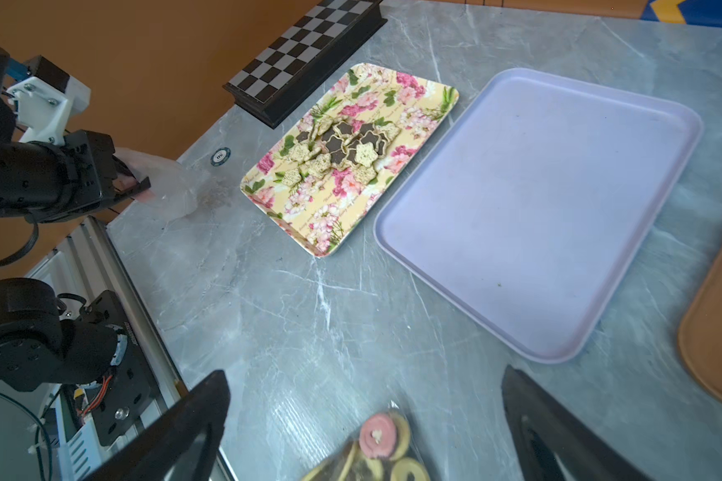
Query: How far off is the crumb-flecked ziploc bag near <379, 454> from the fingertips in each gripper direction?
1) right: 0.9 cm / up: 15.3 cm / forward: 5.6 cm
2) right: 0.9 cm / down: 15.3 cm / forward: 5.6 cm
Result: 2) right: 0.9 cm / down: 15.3 cm / forward: 5.6 cm
Query: Figure out the distance from the fingertips to the floral tray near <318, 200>.
1) 7.0 cm
2) 3.3 cm
3) 31.0 cm
4) 14.7 cm
Result: 3) 31.0 cm
